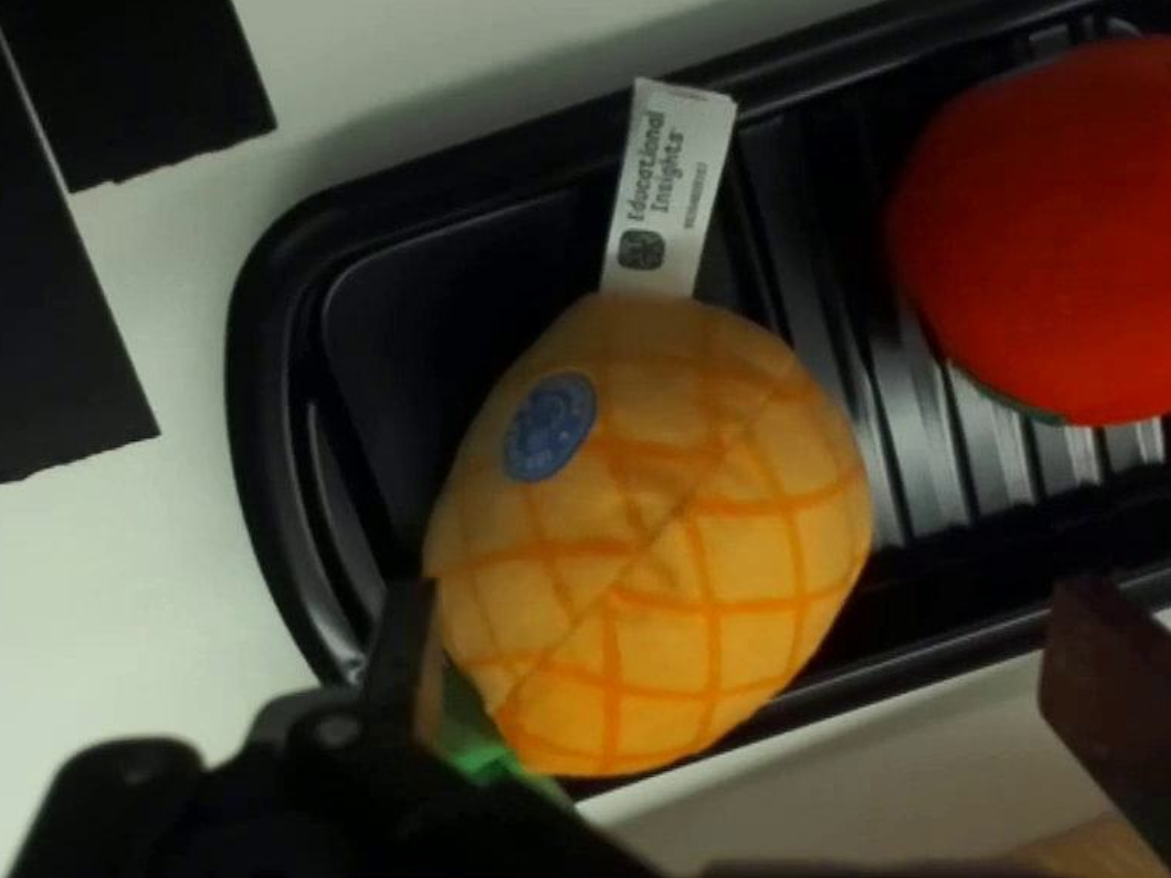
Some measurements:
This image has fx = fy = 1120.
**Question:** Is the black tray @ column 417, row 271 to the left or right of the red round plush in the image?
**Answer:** Left.

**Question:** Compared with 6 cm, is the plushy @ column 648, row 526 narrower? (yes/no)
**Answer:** No.

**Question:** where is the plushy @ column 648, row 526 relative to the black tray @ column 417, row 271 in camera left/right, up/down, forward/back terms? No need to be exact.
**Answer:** Right: 5 cm, down: 6 cm and back: 5 cm.

